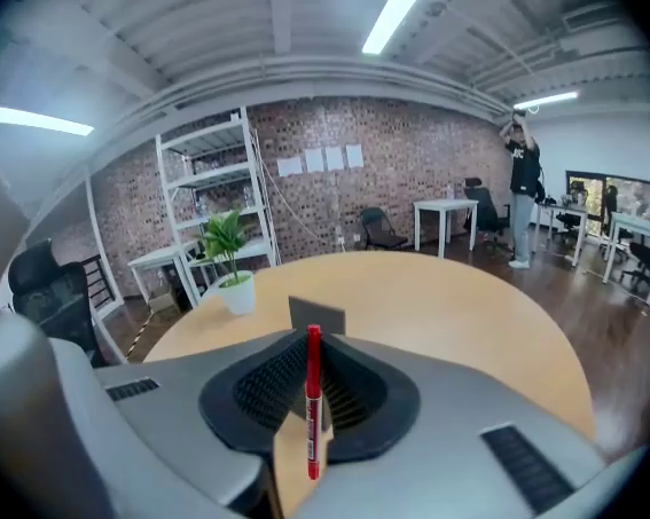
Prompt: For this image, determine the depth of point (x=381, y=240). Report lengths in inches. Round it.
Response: 81 inches

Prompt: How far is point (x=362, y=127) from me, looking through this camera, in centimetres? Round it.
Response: 190 centimetres

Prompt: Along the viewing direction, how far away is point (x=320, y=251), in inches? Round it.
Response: 92 inches

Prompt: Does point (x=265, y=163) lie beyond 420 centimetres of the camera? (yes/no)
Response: no

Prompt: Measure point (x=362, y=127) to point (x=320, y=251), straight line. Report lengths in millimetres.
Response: 1776 millimetres

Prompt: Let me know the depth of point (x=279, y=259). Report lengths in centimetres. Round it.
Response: 224 centimetres

